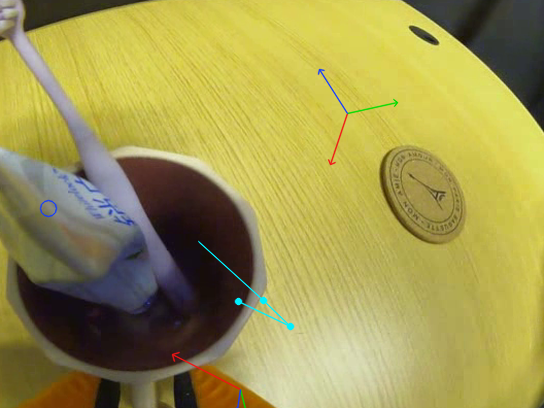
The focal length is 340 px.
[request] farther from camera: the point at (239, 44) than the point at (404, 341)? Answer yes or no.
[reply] Yes
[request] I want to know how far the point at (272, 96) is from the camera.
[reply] That's 10.1 inches.
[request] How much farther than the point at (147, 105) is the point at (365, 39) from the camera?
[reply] Looks like 5.0 inches.
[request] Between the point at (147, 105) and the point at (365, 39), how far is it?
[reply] Roughly 11.3 inches in a straight line.
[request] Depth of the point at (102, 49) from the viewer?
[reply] It's about 9.4 inches away.
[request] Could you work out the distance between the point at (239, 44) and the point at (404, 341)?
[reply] Around 12.0 inches.
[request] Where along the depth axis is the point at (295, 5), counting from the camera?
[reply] The point at (295, 5) sits about 13.7 inches away.
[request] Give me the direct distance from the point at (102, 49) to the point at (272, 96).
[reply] About 6.2 inches apart.
